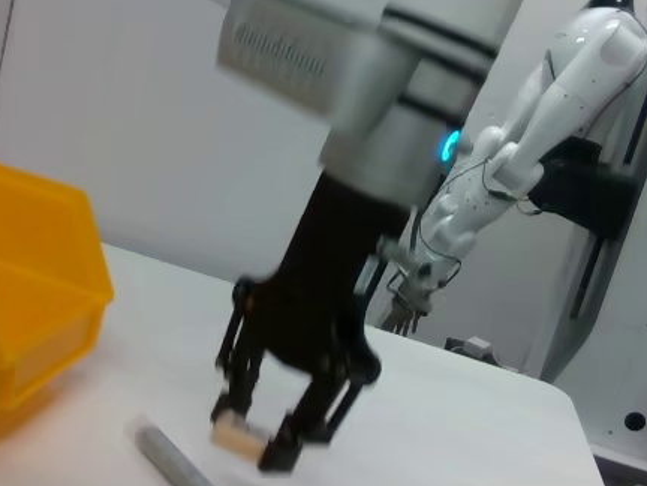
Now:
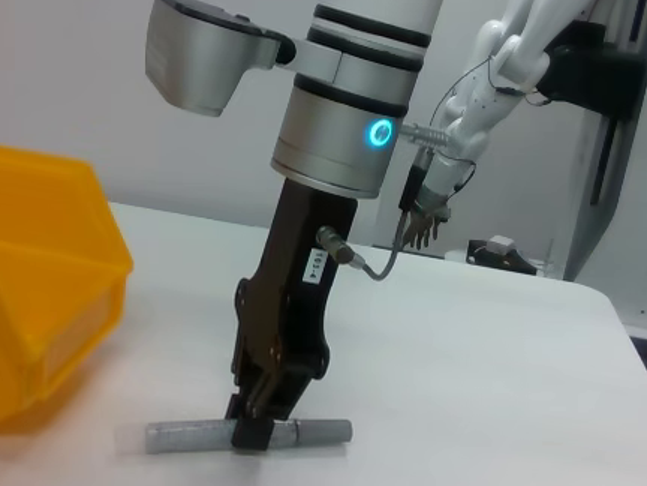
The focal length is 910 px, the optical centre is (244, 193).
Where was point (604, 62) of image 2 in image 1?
[596, 180]
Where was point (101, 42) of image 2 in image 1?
[112, 88]
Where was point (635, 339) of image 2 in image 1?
[599, 458]
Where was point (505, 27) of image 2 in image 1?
[504, 134]
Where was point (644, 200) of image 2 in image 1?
[623, 320]
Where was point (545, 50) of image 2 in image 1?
[540, 160]
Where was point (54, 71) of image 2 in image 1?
[64, 109]
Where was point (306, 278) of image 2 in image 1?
moved
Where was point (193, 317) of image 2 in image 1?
[164, 358]
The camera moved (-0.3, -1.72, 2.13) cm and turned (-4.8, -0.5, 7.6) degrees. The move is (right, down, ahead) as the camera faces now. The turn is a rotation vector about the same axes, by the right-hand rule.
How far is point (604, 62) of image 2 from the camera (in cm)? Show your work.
In image 1: (596, 180)
Lens distortion: small
With the camera's turn undone = (596, 180) rotated by (4.8, 0.5, -7.6) degrees = (598, 56)
Parallax in x = 598 − 604 = -6 px, too small to triangulate
Depth ≈ 197.8 cm
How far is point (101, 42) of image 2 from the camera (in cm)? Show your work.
In image 1: (112, 88)
Lens distortion: small
With the camera's turn undone = (112, 88) rotated by (4.8, 0.5, -7.6) degrees = (101, 28)
Parallax in y = 28 − 42 = -14 px
Pixels from centre = 28 − 193 = -165 px
Depth = (focal length × move down − pixels from centre × move ahead) ÷ parallax = (910 × (-1.72) − (-165) × 2.13) ÷ (-14) = (-1565.2 − (-351.45)) ÷ (-14) = -1213.75 ÷ (-14) = 86.7 cm
